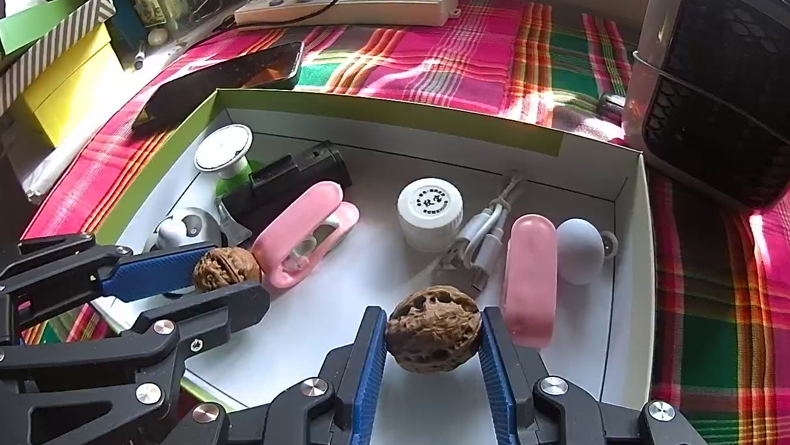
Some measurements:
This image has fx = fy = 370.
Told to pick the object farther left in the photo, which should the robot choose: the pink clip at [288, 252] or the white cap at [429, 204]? the pink clip
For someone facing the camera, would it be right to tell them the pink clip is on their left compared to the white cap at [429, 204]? no
